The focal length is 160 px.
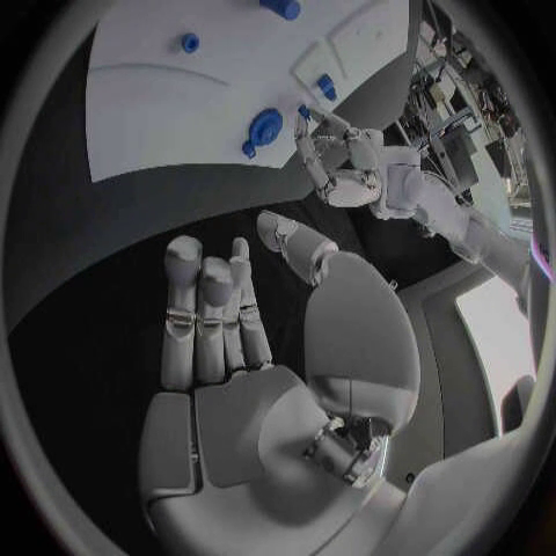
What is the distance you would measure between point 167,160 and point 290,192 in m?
0.55

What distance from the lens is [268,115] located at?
19.0 cm

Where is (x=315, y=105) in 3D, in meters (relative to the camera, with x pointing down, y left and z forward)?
(-0.246, -0.075, 0.208)

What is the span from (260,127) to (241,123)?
3.1 cm

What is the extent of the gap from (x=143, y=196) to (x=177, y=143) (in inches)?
3.62

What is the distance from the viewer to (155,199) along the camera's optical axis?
0.677 feet

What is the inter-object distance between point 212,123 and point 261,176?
23.0 cm

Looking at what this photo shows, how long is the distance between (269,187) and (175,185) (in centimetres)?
31.9

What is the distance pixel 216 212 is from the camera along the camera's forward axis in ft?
1.28

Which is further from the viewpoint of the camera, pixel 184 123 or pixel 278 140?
pixel 278 140

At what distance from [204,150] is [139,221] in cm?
16.0

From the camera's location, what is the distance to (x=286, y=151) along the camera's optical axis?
33.2 cm

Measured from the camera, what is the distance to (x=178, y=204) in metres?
0.26

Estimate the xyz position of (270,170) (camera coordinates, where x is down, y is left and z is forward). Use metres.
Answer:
(-0.229, 0.008, 0.382)

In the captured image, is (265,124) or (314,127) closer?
(265,124)

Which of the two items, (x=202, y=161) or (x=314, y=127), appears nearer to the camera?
(x=202, y=161)

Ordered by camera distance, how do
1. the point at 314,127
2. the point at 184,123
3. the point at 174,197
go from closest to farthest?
the point at 184,123 → the point at 174,197 → the point at 314,127

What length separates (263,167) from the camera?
0.35m

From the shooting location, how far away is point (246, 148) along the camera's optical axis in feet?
0.76

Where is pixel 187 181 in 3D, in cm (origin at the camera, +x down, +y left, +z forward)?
(-13.4, 15.1, 22.7)

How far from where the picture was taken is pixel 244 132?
212 millimetres

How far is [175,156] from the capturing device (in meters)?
0.17

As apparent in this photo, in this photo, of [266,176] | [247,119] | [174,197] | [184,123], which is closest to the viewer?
[184,123]
